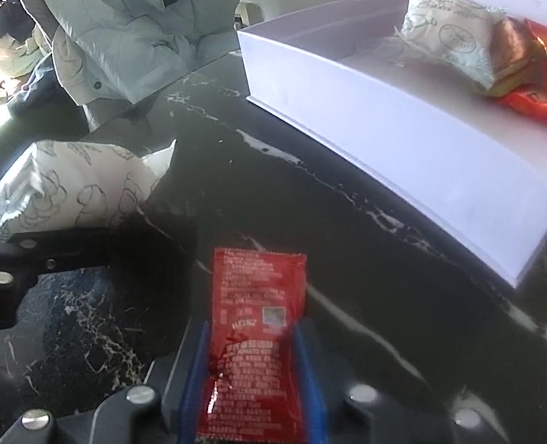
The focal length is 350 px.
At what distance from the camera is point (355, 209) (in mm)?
178

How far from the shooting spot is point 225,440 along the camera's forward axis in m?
0.113

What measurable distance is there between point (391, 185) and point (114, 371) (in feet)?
0.541

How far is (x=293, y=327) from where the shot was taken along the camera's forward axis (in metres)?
0.120

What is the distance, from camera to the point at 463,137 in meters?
0.124

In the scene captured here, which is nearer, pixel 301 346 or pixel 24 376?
pixel 301 346

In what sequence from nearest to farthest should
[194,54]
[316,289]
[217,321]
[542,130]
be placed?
[217,321]
[316,289]
[542,130]
[194,54]

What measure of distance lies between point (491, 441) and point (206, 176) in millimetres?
196

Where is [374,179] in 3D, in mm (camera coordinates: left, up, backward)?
(-56, 24, -190)

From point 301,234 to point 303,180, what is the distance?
0.038 meters

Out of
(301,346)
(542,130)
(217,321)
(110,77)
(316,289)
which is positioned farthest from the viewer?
(110,77)

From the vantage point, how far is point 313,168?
203 mm

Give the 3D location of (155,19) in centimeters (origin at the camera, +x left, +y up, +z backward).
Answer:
(25.7, 46.1, -66.8)

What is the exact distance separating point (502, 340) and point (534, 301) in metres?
0.029

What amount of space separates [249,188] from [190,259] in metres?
0.055

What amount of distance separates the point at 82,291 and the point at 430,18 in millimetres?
296

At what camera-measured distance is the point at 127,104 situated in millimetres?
718

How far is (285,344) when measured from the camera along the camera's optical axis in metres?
0.121

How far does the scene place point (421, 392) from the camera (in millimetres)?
115

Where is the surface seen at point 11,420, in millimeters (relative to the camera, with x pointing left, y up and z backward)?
(130, -99, -118)

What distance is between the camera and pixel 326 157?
0.208 meters

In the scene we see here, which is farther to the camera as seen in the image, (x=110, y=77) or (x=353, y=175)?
(x=110, y=77)

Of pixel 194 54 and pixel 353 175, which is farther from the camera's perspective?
pixel 194 54
